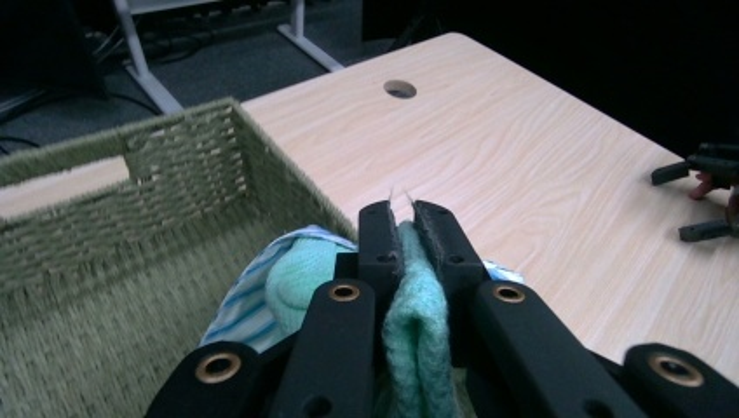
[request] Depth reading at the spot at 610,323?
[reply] 355 millimetres
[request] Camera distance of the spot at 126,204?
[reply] 300 millimetres
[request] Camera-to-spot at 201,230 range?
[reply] 346 millimetres
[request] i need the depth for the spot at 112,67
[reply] 1567 millimetres
